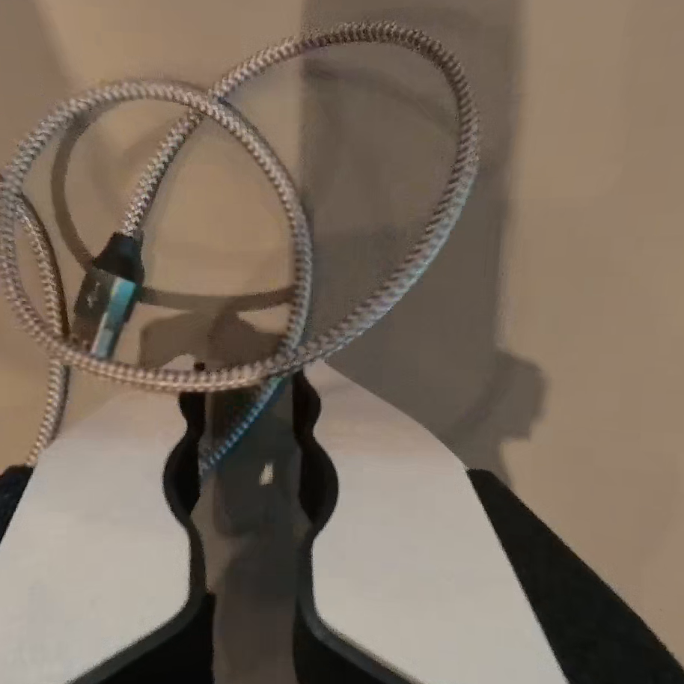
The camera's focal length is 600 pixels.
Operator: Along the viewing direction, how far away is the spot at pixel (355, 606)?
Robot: About 2.8in
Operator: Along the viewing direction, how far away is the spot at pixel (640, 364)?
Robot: About 6.0in
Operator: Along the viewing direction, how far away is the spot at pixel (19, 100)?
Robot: About 6.0in
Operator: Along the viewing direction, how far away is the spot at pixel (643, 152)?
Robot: About 6.1in
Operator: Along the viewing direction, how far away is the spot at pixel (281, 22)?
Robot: About 6.0in
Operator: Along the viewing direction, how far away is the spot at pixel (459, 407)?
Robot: About 6.0in
